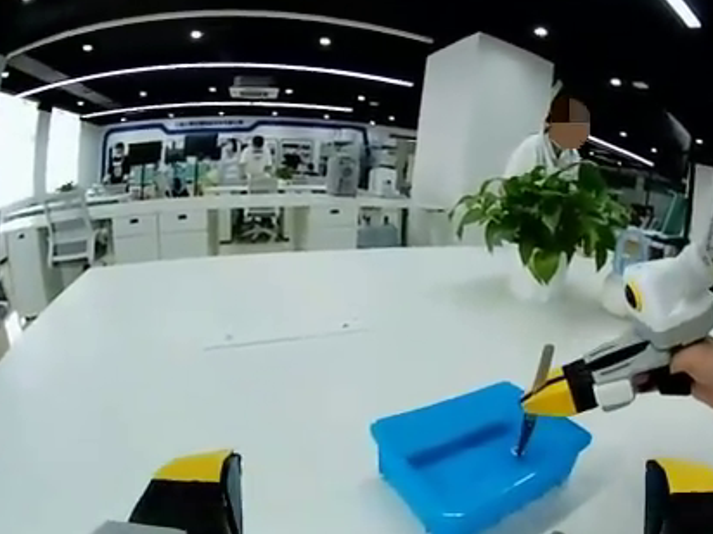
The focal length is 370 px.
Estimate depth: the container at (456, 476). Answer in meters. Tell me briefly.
The range from the camera to the container at (456, 476) is 0.282 meters.

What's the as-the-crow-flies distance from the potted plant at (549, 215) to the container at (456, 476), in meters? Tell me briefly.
As the crow flies, the potted plant at (549, 215) to the container at (456, 476) is 0.531 meters.

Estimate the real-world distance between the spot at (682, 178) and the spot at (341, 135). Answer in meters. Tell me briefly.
Going straight from the spot at (682, 178) to the spot at (341, 135) covers 4.862 meters.

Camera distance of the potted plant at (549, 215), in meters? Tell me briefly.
Along the camera's viewing axis, the potted plant at (549, 215) is 0.622 meters out.

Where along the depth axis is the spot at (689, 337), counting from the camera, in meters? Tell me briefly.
The range from the camera to the spot at (689, 337) is 0.183 meters.

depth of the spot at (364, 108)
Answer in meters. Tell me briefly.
In camera coordinates, the spot at (364, 108) has a depth of 5.408 meters.

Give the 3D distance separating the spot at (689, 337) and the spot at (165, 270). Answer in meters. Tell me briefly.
From the spot at (689, 337) to the spot at (165, 270) it is 1.056 meters.

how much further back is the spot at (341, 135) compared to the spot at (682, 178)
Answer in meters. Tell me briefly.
Depth-wise, the spot at (341, 135) exceeds the spot at (682, 178) by 4.058 meters.

